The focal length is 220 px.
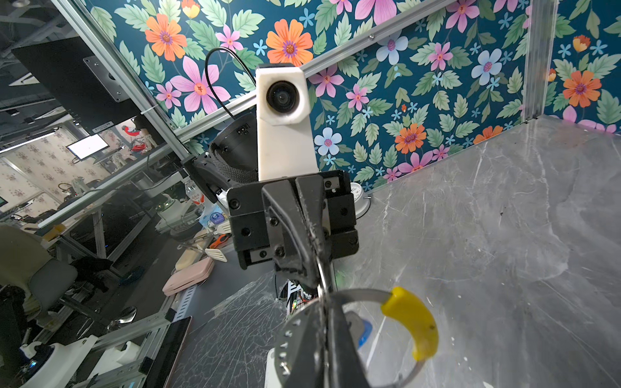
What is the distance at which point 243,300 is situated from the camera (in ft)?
1.89

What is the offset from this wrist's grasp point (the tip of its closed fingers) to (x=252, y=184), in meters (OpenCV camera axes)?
(-0.052, -0.052, 0.064)

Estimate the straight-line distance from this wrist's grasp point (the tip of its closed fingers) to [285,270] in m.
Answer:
0.06

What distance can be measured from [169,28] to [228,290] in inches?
25.49

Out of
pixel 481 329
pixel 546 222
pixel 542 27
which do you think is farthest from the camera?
pixel 542 27

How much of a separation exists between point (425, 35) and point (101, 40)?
2.573 ft

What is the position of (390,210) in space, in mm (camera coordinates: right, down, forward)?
(185, 60, 620)

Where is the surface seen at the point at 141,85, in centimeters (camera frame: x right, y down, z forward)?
(-46.9, -24.2, 55.3)

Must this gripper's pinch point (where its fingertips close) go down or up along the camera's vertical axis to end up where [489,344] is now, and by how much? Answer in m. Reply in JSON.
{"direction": "down", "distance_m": 0.173}

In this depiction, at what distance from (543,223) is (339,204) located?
0.48m

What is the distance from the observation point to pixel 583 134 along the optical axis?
54.5 centimetres

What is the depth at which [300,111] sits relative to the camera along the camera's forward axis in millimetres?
150

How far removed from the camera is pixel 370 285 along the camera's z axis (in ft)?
1.56

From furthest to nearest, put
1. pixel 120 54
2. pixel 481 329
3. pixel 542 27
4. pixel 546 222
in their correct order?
pixel 542 27 → pixel 120 54 → pixel 546 222 → pixel 481 329

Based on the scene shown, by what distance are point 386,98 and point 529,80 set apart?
0.43m

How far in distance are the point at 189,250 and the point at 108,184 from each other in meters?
0.31

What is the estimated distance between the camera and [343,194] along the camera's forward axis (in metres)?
0.19

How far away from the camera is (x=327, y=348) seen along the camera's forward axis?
0.231ft

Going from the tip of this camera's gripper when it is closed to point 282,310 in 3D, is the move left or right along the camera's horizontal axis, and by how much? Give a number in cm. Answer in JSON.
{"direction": "left", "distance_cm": 9.9}

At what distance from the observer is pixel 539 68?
62.6 centimetres

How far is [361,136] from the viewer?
0.70m

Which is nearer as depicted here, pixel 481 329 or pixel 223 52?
pixel 481 329

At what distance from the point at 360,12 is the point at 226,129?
0.51m

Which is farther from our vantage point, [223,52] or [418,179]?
[418,179]

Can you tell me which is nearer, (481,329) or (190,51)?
(481,329)

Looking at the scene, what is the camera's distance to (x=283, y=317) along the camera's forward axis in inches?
19.49

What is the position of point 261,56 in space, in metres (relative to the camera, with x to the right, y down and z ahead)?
(-0.167, -0.317, 0.563)
